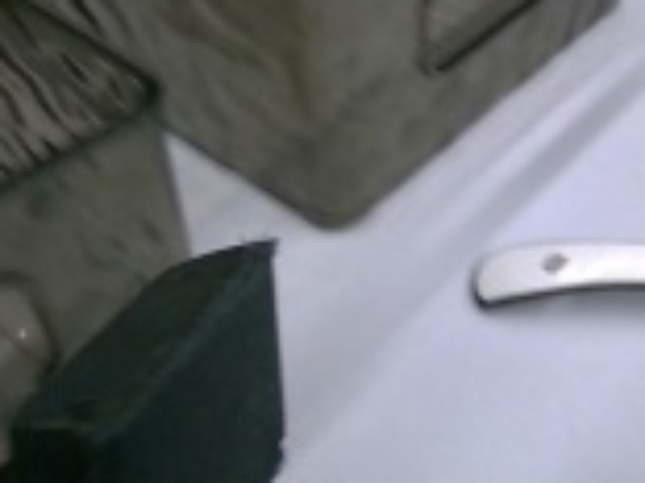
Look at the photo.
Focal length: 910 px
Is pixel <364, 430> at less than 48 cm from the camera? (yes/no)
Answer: Yes
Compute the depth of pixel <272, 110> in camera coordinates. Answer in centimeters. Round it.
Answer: 23 cm
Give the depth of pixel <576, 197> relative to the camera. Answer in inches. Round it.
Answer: 10 in
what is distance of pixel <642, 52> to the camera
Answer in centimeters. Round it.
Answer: 29 cm
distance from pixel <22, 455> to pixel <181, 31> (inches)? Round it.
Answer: 7 in
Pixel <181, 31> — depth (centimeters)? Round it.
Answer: 23 cm
